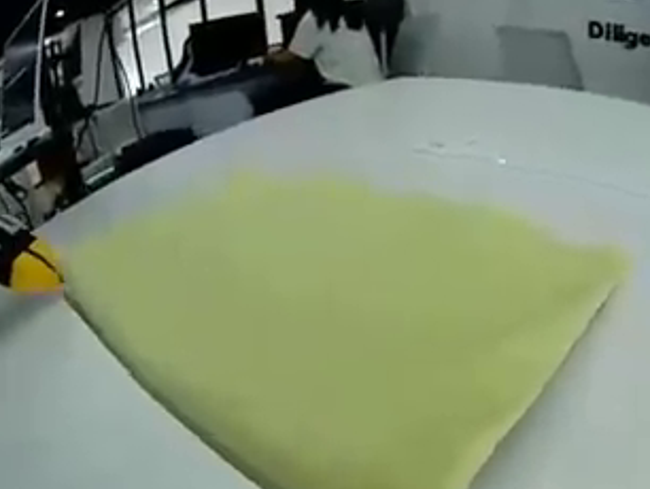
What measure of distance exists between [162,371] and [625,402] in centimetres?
21.2

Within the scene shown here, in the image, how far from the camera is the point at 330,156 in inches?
19.53

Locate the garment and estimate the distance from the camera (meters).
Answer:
(340, 326), 0.210 meters

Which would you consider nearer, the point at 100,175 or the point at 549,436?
the point at 549,436

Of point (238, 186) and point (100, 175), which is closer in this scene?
point (238, 186)

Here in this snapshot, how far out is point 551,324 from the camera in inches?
6.88

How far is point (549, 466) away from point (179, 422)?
15.2cm

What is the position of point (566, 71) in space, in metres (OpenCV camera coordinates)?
(1.001, -0.845, 1.713)

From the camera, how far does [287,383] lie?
0.181 m

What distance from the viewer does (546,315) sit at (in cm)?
18.0

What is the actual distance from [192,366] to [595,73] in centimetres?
256.6

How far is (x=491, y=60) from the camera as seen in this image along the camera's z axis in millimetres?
2192

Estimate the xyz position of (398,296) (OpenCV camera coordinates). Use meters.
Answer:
(0.037, 0.026, 0.222)

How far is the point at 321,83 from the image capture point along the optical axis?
1.983 m

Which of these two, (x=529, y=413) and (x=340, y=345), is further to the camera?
(x=340, y=345)

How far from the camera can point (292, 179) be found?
0.433 meters

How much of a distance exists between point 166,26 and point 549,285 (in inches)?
233.31

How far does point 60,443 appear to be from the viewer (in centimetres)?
18.2
